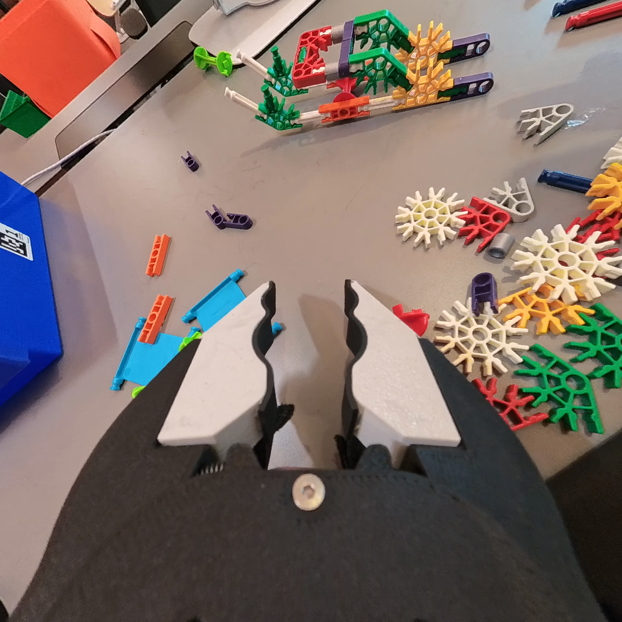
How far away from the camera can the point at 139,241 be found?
24.2cm

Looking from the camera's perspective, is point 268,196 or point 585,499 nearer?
point 585,499

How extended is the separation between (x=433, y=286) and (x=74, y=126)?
0.532 metres

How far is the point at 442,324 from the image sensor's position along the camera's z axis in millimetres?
130

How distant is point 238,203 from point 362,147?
0.105 metres

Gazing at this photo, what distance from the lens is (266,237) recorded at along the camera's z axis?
0.194 meters

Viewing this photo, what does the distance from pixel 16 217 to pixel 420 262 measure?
16.03 inches

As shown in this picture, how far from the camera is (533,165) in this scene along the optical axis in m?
0.147

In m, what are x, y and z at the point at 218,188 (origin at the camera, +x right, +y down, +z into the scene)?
(-0.082, -0.108, 0.230)

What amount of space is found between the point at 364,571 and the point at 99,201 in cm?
38.1

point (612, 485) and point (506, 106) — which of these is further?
point (506, 106)

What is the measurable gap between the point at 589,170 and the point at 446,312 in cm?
10.7

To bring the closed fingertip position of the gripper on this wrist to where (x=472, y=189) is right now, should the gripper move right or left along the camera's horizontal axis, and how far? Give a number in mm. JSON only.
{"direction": "right", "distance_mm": 95}

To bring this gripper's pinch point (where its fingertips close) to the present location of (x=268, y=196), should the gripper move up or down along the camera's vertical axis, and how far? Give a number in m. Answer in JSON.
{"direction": "up", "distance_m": 0.076}

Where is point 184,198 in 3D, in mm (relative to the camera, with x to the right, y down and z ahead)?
(-117, -103, 240)

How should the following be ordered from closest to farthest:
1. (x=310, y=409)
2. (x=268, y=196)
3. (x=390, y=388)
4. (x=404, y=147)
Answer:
(x=390, y=388), (x=310, y=409), (x=404, y=147), (x=268, y=196)

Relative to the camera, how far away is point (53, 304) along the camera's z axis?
248 mm

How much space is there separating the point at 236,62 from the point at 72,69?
1438 mm

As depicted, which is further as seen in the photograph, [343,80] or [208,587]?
[343,80]

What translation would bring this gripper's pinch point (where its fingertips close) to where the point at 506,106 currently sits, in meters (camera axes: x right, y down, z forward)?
(0.122, -0.113, 0.012)

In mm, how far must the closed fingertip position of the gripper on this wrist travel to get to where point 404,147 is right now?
119

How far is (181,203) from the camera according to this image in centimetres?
23.9

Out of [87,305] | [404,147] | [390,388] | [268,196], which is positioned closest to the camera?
[390,388]

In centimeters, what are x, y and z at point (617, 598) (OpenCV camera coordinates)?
(9.1, 8.6, 7.8)

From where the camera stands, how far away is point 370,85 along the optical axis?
17.5 cm

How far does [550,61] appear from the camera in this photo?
163 mm

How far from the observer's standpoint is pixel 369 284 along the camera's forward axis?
15.6cm
